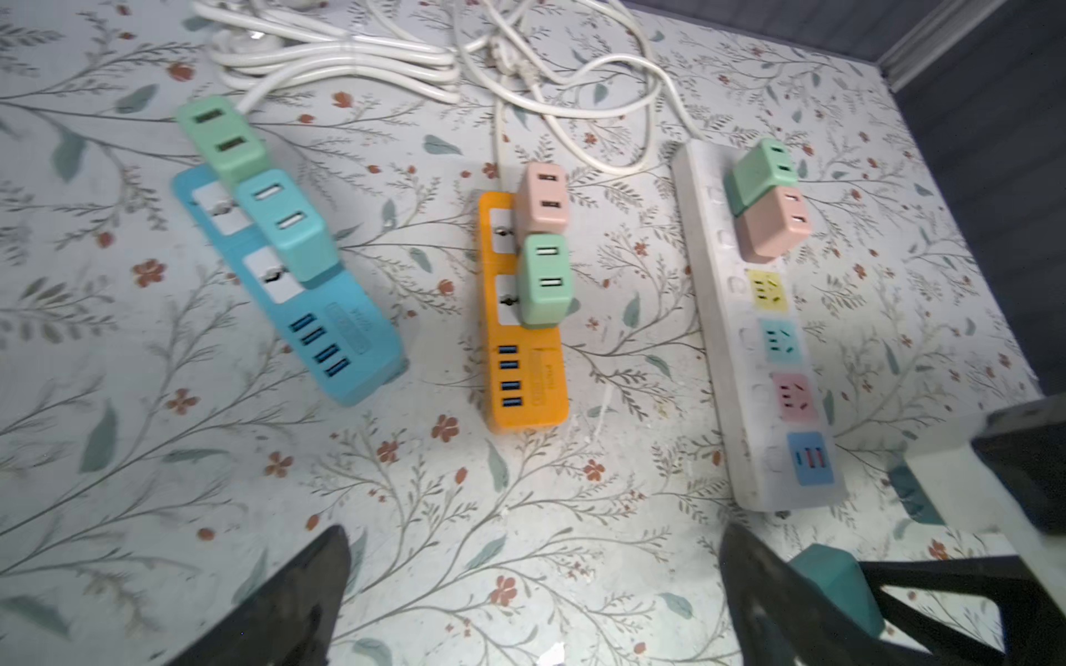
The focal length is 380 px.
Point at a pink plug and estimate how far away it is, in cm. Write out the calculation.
Location: (775, 223)
Edge pixels: (755, 202), (788, 250)
Apparent size = sqrt((788 - 755)**2 + (250 - 202)**2) = 58 px
Physical size ~ 4.4 cm
Depth = focal length * physical size / apparent size = 380 * 4.4 / 58 = 28.8 cm
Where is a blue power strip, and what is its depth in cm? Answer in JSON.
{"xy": [323, 315], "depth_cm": 21.5}
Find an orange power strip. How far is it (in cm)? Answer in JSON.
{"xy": [527, 373], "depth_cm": 23.7}
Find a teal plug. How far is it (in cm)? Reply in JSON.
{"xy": [764, 170], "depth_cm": 29.9}
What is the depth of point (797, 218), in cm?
28.6
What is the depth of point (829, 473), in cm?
27.3
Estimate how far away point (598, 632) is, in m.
0.23
